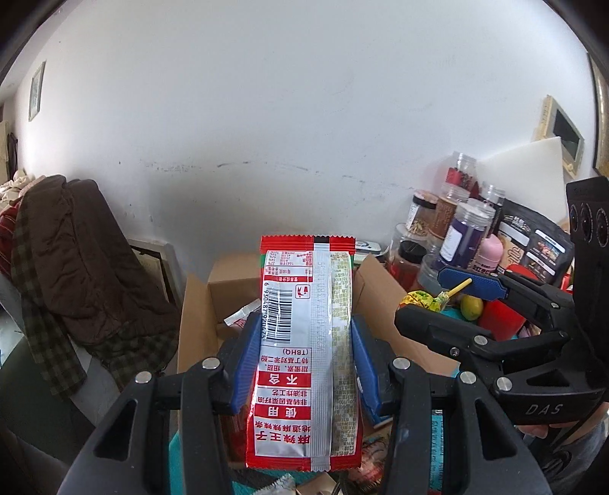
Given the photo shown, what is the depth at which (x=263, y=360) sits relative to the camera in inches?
4.12

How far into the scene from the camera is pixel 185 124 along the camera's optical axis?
0.475 m

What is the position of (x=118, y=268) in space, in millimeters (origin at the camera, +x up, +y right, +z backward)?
(-32, -551, -536)

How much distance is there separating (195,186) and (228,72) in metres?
0.314

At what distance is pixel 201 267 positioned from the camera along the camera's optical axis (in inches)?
28.24

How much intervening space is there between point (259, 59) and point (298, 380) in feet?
1.875

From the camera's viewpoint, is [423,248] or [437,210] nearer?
[437,210]

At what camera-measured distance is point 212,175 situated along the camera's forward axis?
544 mm

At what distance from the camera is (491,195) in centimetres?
33.7

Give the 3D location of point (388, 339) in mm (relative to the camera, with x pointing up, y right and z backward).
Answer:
(-114, 117, -296)

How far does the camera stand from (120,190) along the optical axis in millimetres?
615

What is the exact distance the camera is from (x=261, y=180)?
53.1 centimetres

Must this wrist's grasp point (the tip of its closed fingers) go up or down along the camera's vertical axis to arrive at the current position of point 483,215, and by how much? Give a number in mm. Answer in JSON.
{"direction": "up", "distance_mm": 100}

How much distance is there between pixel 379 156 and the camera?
1.479ft

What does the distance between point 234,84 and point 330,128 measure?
0.251 m

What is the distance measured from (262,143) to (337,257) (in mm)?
448

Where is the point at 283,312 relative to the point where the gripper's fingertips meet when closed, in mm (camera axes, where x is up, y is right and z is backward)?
(6, -10, 13)

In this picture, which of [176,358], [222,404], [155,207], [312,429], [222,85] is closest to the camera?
[222,404]

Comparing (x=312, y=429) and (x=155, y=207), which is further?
(x=155, y=207)

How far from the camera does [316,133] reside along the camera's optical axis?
1.479ft

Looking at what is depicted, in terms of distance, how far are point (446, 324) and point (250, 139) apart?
1.731 feet

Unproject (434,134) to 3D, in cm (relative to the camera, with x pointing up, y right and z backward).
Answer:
(26.4, 28.0, -39.5)

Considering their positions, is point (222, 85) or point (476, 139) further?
point (222, 85)

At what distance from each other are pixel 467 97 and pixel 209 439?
0.616 meters

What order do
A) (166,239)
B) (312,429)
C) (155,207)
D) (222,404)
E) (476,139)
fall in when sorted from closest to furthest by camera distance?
(222,404) < (312,429) < (476,139) < (155,207) < (166,239)

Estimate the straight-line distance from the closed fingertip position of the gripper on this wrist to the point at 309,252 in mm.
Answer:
38

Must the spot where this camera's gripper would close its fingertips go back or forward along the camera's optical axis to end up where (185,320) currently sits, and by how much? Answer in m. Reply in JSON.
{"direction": "forward", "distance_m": 0.083}
